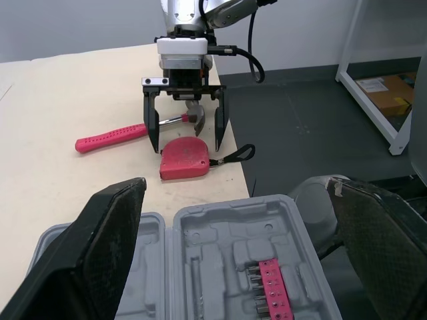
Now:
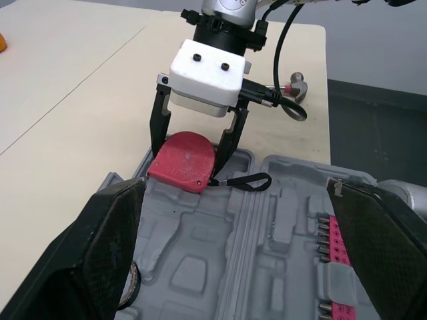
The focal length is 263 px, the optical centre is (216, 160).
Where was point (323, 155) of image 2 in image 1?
[238, 183]
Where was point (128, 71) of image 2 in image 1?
out of view
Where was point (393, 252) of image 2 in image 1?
on the gripper
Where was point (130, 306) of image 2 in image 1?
out of view
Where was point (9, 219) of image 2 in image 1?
out of view
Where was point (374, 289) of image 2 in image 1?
on the gripper
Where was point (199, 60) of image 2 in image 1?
moved
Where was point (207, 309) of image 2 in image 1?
out of view
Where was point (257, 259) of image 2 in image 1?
out of view
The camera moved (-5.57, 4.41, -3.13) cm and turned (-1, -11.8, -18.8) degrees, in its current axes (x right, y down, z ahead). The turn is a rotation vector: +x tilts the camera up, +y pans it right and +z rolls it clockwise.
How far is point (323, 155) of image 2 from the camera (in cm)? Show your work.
Match in image 1: (238, 183)
Lens distortion: small
With the camera's turn undone = (238, 183) rotated by (1, 11.8, 18.8) degrees = (285, 194)
Disparity in y = 194 - 155 = 39 px
Pixels from centre = 194 - 160 = 34 px
Depth = (focal length * move down - pixels from centre * move ahead) / disparity = (263 * 4.41 - 34 * (-3.13)) / 39 = (1159.83 - (-106.42)) / 39 = 1266.25 / 39 = 32.5 cm
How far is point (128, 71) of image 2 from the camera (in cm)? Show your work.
Match in image 1: out of view, so can't triangulate
Depth by eye ≈ 45.1 cm
